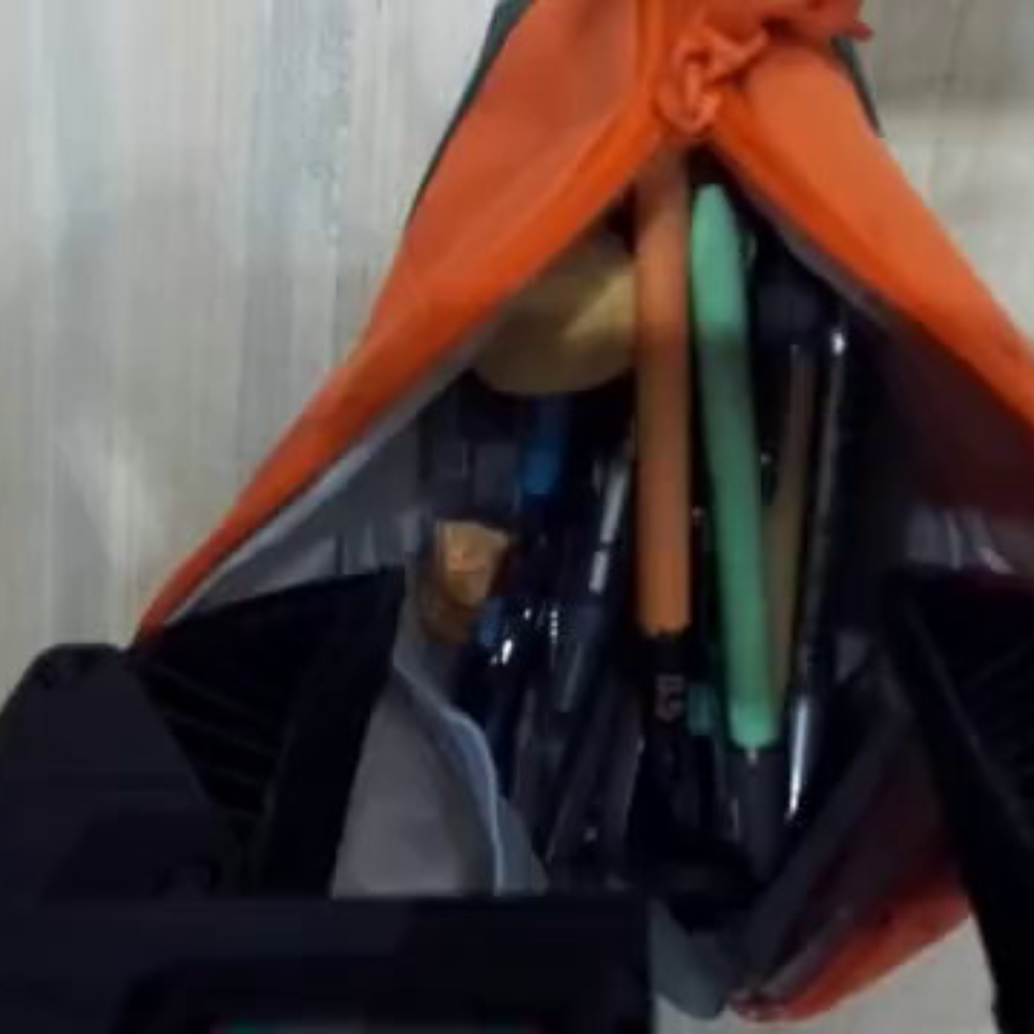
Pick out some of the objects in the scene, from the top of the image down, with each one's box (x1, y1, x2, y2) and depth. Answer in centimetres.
1. orange marker: [635, 152, 692, 813]; 18.3 cm
2. green marker: [689, 184, 784, 873]; 19.3 cm
3. beige round object: [474, 233, 635, 396]; 20.1 cm
4. black pen: [531, 437, 635, 796]; 22.3 cm
5. small orange-brown object: [419, 523, 511, 643]; 23.2 cm

